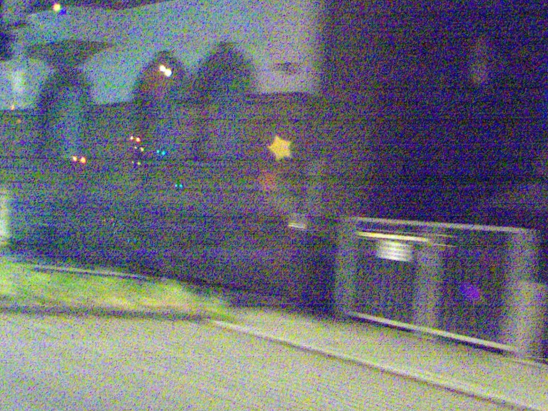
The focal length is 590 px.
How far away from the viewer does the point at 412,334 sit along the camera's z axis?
809 centimetres

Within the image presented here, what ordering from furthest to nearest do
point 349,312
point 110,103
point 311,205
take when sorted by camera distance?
point 110,103 → point 311,205 → point 349,312

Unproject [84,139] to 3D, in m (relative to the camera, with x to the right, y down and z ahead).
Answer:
(-3.90, -1.31, 13.07)

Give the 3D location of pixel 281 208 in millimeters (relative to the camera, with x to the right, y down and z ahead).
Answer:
(136, 49, 9706)

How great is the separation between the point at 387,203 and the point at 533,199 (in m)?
3.32

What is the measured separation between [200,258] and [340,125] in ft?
11.0

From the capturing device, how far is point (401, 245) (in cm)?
839

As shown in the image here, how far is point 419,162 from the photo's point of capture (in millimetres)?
13208

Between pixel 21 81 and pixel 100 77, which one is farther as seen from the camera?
pixel 21 81

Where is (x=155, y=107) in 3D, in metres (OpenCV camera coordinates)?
(-2.26, -1.83, 12.06)

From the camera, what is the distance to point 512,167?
18914 millimetres

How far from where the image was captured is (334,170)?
1051 cm

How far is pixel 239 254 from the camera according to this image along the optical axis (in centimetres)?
1008

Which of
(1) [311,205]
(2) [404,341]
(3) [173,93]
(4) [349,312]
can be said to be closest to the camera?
(2) [404,341]

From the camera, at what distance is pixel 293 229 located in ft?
31.1

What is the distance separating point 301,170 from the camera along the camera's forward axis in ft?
31.7

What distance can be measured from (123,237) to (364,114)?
5.17 metres

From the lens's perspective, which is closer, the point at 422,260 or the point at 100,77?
the point at 422,260

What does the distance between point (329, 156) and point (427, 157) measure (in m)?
3.89

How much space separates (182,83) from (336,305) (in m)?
4.86

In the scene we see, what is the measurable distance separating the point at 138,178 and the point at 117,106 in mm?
1550

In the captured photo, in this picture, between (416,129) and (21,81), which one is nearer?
(416,129)

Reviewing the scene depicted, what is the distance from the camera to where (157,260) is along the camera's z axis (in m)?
11.5
